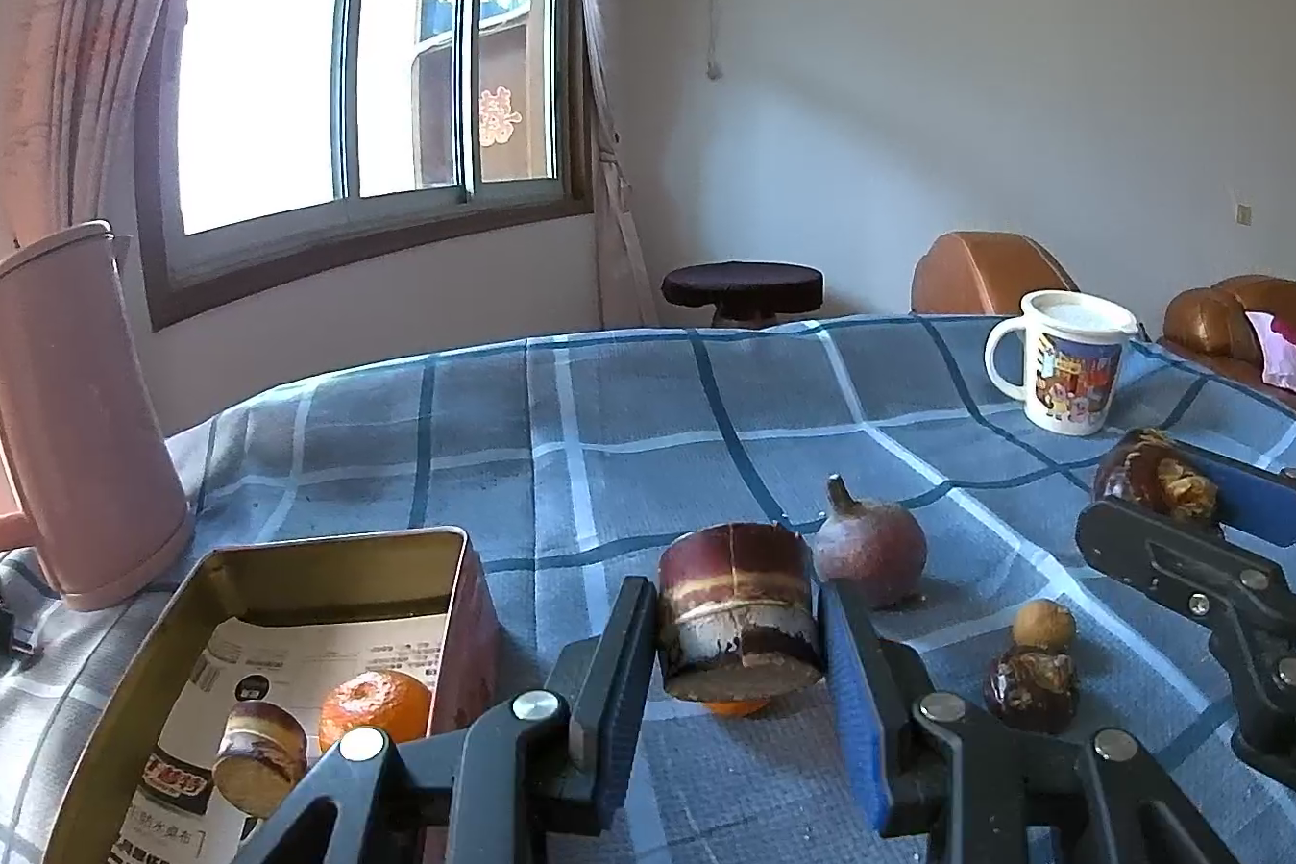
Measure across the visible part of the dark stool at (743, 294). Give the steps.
Actual span ≈ 59.3 cm
Opposite edges: (661, 292), (822, 297)
Apparent span = √((822 − 661)² + (297 − 292)²) = 161 px
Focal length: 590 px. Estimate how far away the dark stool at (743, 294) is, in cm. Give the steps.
Distance = focal length × actual span / apparent span = 590 × 59.3 / 161 = 217.3 cm
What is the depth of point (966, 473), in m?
0.358
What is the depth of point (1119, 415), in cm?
41.9
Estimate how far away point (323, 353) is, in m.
1.101
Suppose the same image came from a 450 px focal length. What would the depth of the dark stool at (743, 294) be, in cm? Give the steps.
Distance = focal length × actual span / apparent span = 450 × 59.3 / 161 = 165.7 cm
